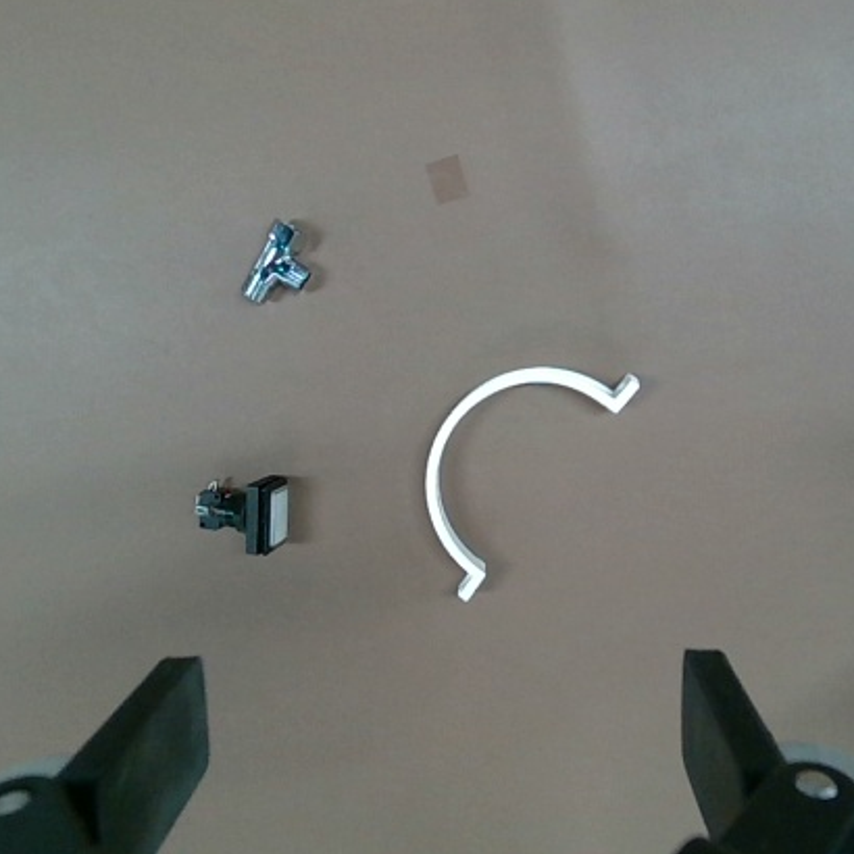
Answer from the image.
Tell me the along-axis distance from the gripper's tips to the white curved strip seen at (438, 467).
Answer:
approximately 0.414 meters
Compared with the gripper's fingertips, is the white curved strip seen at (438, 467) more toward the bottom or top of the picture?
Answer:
top
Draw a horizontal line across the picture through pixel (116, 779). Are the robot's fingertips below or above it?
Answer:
above
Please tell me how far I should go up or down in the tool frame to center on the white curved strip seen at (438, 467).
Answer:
down by 0.048 meters
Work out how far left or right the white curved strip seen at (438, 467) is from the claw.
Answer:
left by 0.033 meters
